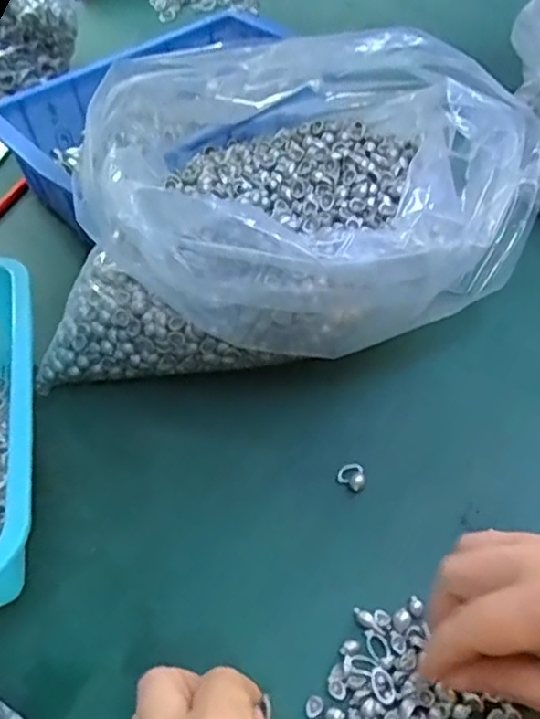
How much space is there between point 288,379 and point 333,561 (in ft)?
0.406

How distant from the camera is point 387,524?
38.1 centimetres

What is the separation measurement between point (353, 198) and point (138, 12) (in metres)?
0.713

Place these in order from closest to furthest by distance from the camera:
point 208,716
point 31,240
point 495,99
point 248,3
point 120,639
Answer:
1. point 208,716
2. point 120,639
3. point 495,99
4. point 31,240
5. point 248,3

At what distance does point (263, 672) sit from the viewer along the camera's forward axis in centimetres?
33.1

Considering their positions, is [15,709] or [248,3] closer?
[15,709]

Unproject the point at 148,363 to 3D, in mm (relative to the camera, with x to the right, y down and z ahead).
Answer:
(-85, 3, 462)

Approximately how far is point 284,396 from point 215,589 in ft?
0.425

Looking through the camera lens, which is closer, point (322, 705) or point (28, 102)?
point (322, 705)

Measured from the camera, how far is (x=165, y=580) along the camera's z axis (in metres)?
0.378

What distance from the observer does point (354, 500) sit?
1.290 ft

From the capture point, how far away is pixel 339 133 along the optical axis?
19.45 inches

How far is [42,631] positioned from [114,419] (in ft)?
0.483

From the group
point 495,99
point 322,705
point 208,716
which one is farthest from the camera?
point 495,99

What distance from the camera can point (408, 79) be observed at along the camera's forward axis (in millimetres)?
438

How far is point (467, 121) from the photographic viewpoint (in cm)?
42.7

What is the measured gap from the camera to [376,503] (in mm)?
389

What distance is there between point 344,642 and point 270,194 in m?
0.297

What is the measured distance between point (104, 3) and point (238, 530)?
3.138 feet

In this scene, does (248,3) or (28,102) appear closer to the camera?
(28,102)

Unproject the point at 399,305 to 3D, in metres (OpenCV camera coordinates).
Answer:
(0.084, -0.035, 0.424)

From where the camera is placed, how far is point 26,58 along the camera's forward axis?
2.443 ft

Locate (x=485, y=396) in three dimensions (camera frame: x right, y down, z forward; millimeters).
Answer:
(143, 25, 434)
